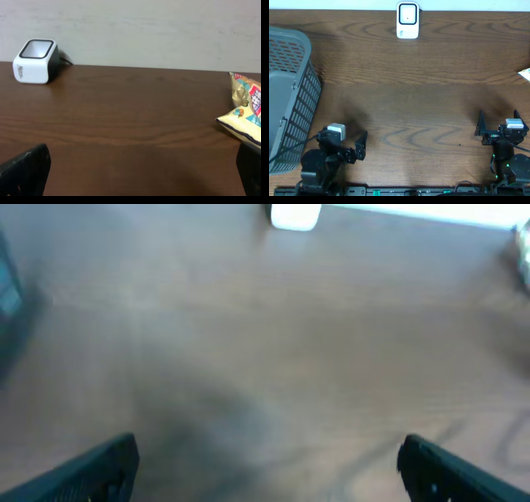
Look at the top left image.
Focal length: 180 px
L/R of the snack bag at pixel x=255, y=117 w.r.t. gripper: right
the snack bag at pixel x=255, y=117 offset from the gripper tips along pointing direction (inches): 7.9
